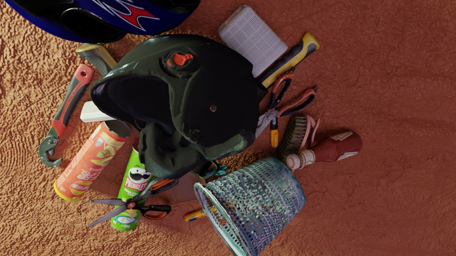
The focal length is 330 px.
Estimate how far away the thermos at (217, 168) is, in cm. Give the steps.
Edge pixels: (267, 89), (203, 179)
Physical span across the line of sight ≈ 23.8 cm
Span in the image = sqrt((267 - 203)^2 + (179 - 89)^2) = 110 px
Depth = focal length * physical span / span in the image = 330 * 23.8 / 110 = 71.4 cm
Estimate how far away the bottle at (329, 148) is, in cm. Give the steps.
Edge pixels: (286, 164), (361, 139)
Physical span across the line of sight ≈ 18.6 cm
Span in the image = sqrt((361 - 286)^2 + (164 - 139)^2) = 79 px
Depth = focal length * physical span / span in the image = 330 * 18.6 / 79 = 77.7 cm
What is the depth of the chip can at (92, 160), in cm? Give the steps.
Edge pixels: (121, 121), (61, 198)
Physical span across the line of sight ≈ 22.2 cm
Span in the image = sqrt((121 - 61)^2 + (198 - 121)^2) = 98 px
Depth = focal length * physical span / span in the image = 330 * 22.2 / 98 = 74.8 cm
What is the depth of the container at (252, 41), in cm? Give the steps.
Edge pixels: (230, 16), (273, 62)
Physical span across the line of sight ≈ 12.7 cm
Span in the image = sqrt((273 - 230)^2 + (62 - 16)^2) = 63 px
Depth = focal length * physical span / span in the image = 330 * 12.7 / 63 = 66.5 cm
